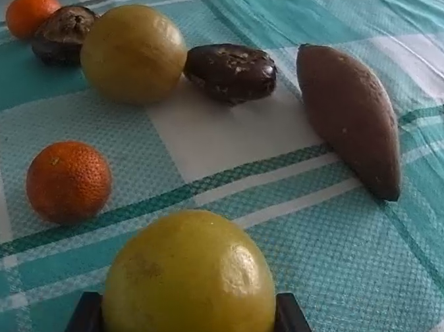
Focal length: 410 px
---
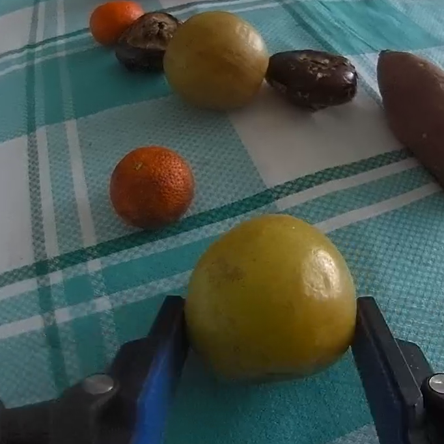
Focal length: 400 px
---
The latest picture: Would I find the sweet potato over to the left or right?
Right

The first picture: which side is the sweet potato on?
Right

